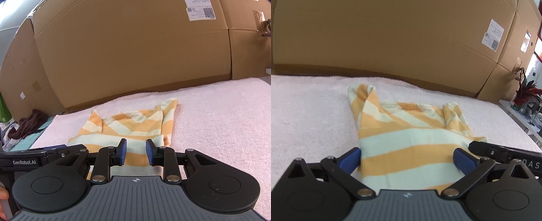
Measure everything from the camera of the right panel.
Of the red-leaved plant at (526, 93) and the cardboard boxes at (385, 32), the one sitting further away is the red-leaved plant.
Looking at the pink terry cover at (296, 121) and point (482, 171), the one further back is the pink terry cover at (296, 121).
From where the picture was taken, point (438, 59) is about 37.5cm away.
